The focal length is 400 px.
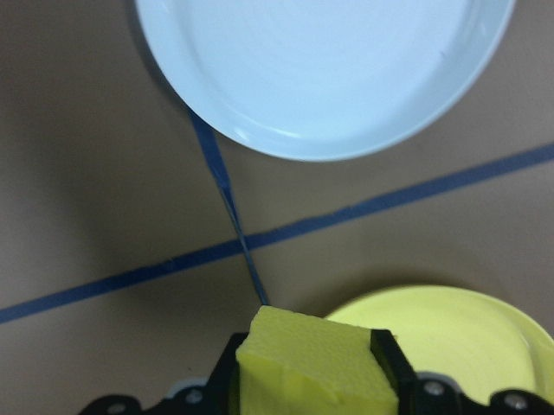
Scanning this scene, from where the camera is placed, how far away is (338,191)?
0.25 m

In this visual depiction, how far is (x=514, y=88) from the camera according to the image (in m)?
0.23

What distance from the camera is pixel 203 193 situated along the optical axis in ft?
0.82

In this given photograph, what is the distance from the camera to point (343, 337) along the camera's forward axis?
147 millimetres

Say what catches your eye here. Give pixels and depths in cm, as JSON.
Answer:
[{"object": "yellow plate", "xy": [449, 334], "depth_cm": 26.7}, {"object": "yellow block", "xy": [312, 367], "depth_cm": 12.9}]

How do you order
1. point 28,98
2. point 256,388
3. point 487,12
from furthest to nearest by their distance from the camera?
1. point 28,98
2. point 487,12
3. point 256,388

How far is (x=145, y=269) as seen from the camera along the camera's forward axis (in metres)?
0.27

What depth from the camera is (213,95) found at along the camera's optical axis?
0.23m

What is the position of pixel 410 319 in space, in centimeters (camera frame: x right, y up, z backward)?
(8.6, -7.4, -26.4)

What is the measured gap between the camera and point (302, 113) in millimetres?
233

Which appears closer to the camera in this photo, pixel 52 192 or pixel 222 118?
pixel 222 118

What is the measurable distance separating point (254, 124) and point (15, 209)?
0.17 meters

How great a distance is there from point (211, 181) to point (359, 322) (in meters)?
0.13

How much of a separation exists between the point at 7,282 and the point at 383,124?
0.27 meters

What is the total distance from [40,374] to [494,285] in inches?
12.85

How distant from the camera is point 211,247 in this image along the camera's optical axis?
0.26m

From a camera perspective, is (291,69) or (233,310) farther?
(233,310)

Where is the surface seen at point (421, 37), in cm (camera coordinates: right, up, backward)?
(7.8, 9.4, -22.1)
